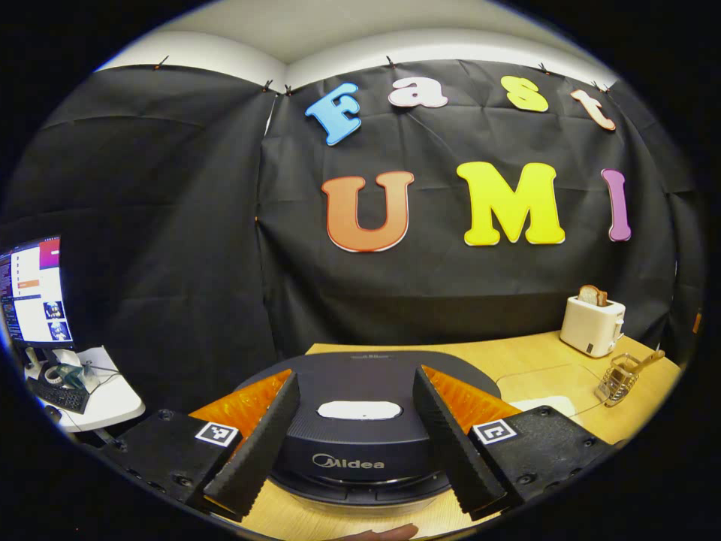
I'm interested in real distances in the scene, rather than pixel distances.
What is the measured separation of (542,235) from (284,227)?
83.7cm

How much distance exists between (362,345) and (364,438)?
718 millimetres

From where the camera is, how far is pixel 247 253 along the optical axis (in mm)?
796

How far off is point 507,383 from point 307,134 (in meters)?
1.103

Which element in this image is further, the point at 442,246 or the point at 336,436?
the point at 442,246

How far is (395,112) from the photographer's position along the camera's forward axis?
2.199 ft

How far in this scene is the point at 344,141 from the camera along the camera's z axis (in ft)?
2.434

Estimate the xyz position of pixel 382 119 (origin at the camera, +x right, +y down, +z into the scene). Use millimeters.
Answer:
(79, -612, 690)

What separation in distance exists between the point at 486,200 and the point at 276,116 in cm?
94.9

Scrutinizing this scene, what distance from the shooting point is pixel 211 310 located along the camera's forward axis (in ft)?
2.247

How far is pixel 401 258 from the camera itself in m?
0.699

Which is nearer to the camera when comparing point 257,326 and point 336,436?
point 336,436

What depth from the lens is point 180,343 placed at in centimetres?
58.5

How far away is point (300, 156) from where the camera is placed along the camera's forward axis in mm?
785

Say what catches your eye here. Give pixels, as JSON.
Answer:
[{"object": "holder", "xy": [619, 373]}, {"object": "monitor", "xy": [31, 289]}]

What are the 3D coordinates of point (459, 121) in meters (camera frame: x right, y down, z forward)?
(0.327, -0.563, 0.592)

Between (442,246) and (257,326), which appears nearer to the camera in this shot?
(442,246)

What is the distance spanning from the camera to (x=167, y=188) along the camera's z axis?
524 millimetres
